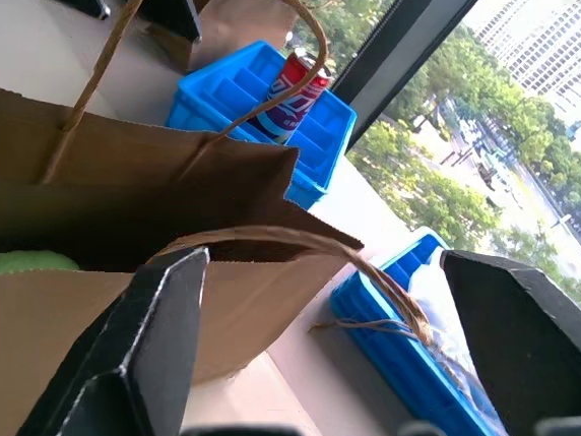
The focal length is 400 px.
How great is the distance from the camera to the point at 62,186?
0.747 feet

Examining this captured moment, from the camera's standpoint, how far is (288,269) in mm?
217

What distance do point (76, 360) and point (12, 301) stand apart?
0.097 m

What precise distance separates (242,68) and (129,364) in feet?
1.815

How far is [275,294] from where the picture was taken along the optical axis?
0.236 metres

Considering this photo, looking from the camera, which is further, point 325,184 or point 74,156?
point 325,184

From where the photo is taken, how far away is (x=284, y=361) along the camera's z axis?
0.339 metres

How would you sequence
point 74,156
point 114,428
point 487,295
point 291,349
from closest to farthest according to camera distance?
point 114,428 < point 487,295 < point 74,156 < point 291,349

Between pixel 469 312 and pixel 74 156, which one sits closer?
pixel 469 312

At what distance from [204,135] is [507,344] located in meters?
0.207

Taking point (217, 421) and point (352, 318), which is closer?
point (217, 421)

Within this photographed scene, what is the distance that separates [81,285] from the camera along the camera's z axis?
0.143 m

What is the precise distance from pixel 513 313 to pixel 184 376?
64 mm

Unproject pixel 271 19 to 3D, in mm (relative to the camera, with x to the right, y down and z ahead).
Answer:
(-29, -309, 622)

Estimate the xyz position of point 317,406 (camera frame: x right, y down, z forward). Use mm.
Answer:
(22, 153, 326)

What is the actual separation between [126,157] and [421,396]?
0.323 m

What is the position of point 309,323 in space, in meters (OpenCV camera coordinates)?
(0.018, 0.102, 0.390)

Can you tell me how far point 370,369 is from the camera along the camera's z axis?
1.286 feet

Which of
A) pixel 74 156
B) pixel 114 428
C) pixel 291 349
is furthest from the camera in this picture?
pixel 291 349

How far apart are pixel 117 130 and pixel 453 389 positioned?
0.334 metres

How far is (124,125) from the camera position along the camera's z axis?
8.26 inches

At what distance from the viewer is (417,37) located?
0.777 metres

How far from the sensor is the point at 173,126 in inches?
16.24
